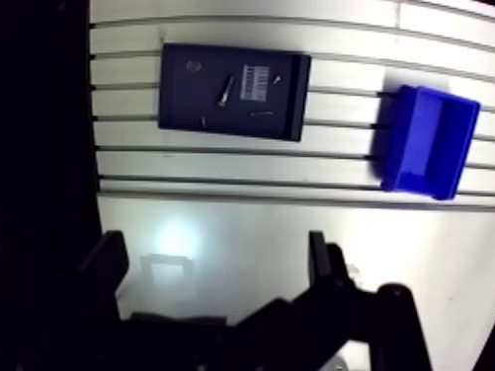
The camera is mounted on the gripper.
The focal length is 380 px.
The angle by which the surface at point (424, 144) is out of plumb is 89°.
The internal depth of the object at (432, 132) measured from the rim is 72 millimeters.
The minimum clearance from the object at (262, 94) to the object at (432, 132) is 131 millimeters.
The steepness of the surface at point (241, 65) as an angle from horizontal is 2°.
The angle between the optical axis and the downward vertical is 19°.
